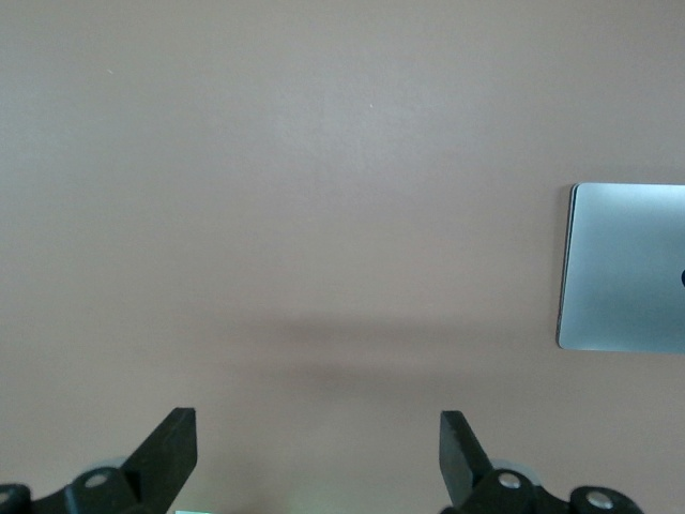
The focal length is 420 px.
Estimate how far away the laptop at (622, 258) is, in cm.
52.6
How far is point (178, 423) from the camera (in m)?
0.138
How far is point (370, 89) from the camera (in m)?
0.501
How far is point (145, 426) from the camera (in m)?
0.571
